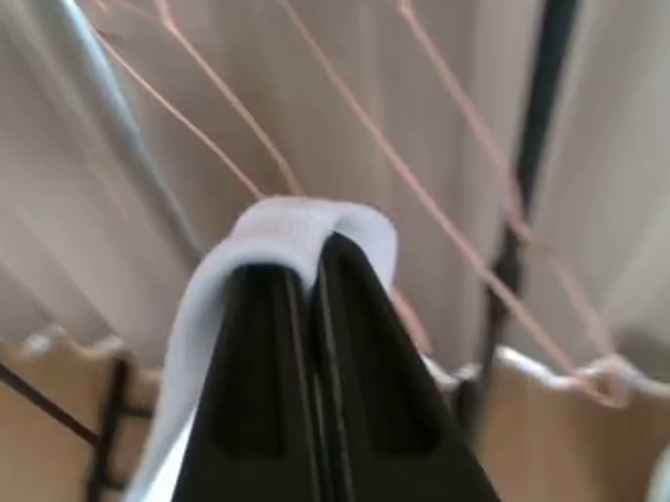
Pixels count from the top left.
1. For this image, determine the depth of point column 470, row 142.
78.1 cm.
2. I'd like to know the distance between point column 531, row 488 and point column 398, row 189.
70.0 cm.
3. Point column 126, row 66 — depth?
71.0 cm.
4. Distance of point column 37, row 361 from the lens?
154.6 cm.
